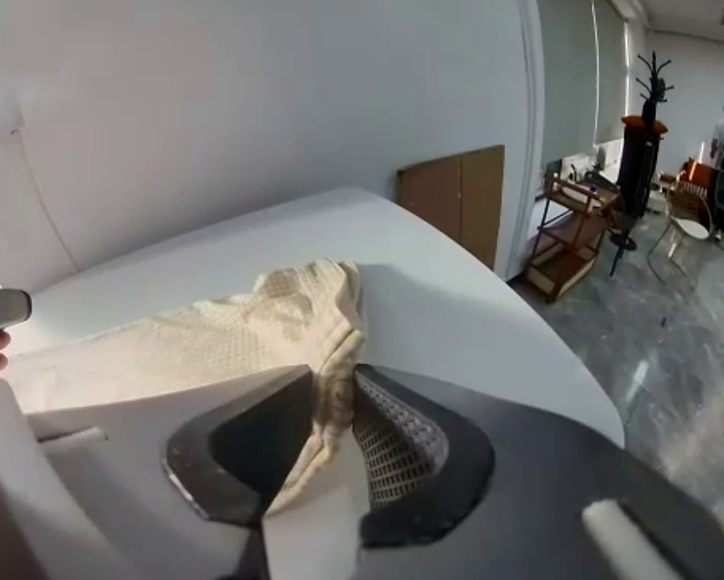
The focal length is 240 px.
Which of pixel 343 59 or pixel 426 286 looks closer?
pixel 426 286

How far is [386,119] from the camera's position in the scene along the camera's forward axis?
0.626 m

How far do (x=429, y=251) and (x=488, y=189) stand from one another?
0.925 meters

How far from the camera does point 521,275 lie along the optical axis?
5.383 ft

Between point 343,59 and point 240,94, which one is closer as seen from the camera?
point 240,94

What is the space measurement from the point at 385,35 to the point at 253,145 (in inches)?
20.29

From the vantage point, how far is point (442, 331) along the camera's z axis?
20.1 cm

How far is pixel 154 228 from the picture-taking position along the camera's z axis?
19.80 inches

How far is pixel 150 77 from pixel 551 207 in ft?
7.107

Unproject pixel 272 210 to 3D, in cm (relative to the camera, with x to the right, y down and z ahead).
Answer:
(-19.9, -17.3, 48.7)

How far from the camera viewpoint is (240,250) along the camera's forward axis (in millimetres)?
362

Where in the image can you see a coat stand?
(645,116)

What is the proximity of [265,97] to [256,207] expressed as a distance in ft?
0.984

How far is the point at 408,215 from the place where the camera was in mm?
366

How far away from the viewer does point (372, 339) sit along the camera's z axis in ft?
0.676

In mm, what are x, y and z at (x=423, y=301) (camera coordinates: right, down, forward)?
(58, 11, 229)

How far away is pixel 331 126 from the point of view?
1.866ft

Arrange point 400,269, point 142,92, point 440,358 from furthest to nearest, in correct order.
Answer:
point 142,92 > point 400,269 > point 440,358

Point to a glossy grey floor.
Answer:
[688, 371]

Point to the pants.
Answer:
(180,340)
